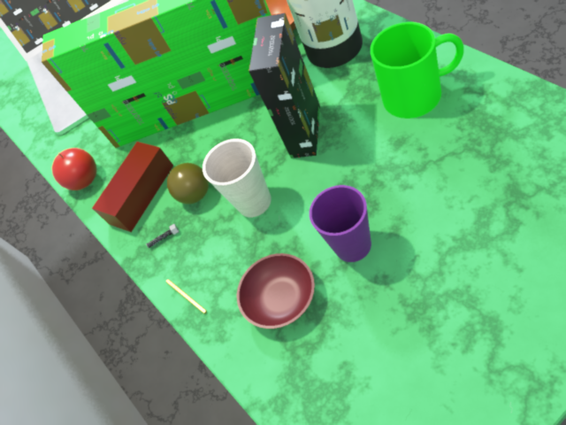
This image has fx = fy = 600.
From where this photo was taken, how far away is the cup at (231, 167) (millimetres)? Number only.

783

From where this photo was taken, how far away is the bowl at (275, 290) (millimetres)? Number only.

724

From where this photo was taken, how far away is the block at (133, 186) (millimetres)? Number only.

830

